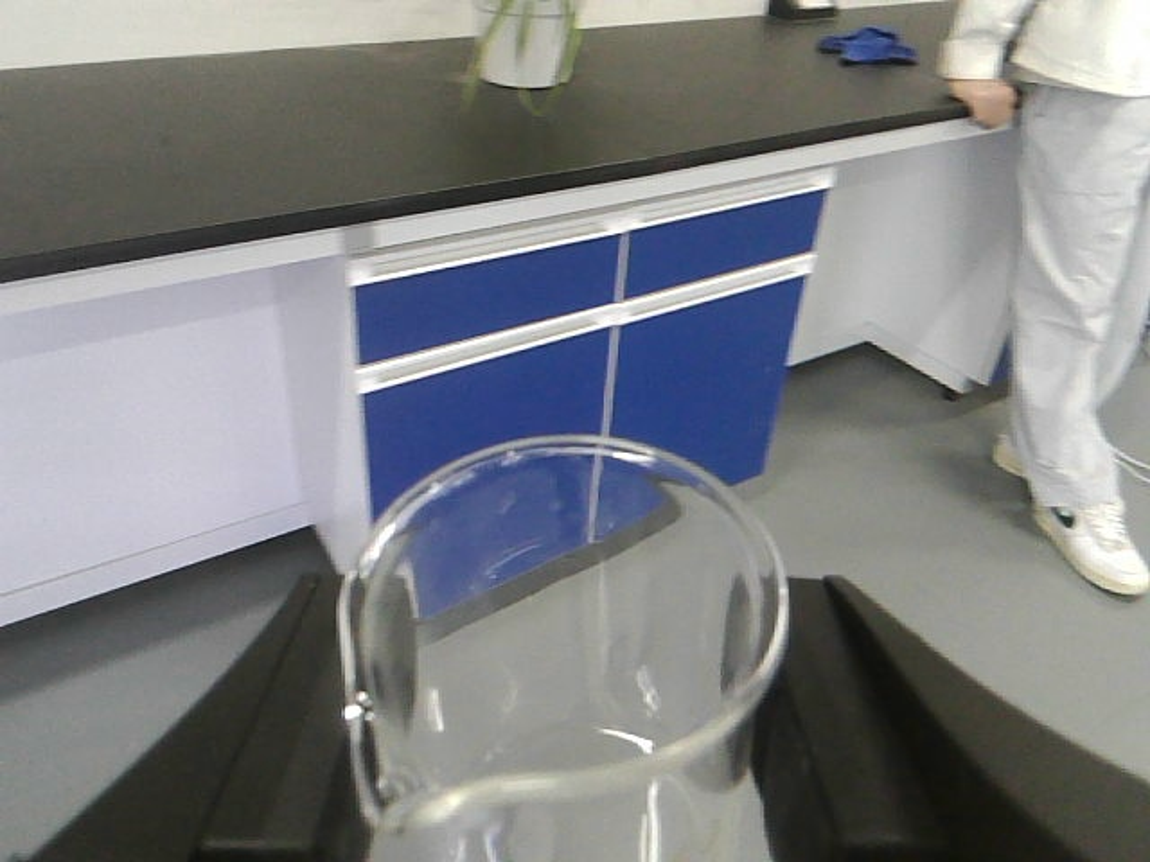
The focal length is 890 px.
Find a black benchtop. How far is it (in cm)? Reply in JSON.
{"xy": [214, 162], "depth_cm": 101.6}
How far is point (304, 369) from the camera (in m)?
1.274
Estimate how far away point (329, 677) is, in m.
0.102
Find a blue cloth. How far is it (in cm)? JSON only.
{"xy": [863, 38], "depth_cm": 163.1}
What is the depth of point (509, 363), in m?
1.179
